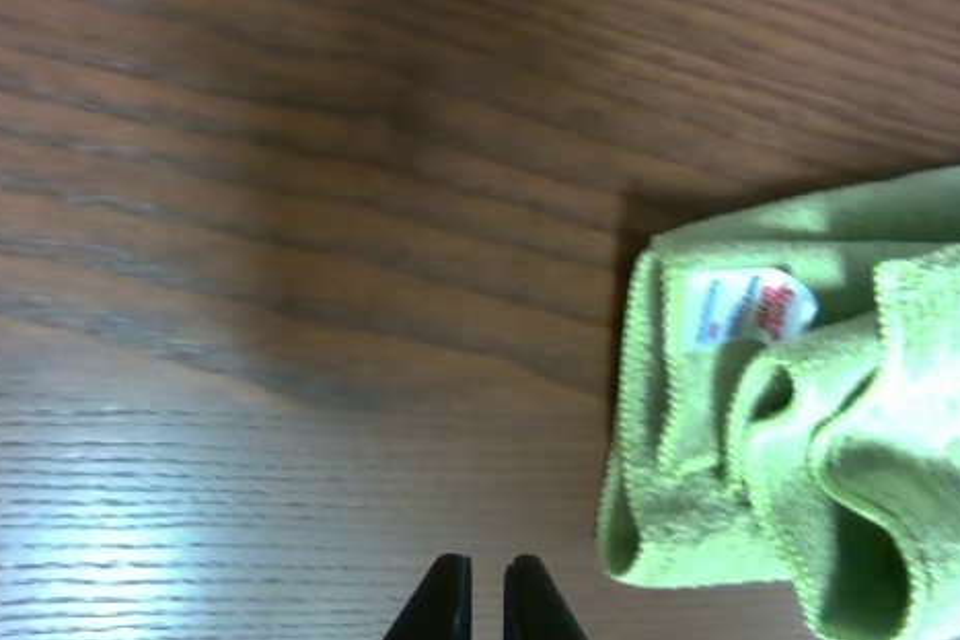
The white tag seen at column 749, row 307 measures 1.7 centimetres across.
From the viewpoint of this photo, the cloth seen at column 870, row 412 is 17.1 centimetres away.
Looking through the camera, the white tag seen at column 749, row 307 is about 16.3 centimetres away.
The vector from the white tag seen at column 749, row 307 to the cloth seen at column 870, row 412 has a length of 4.5 centimetres.
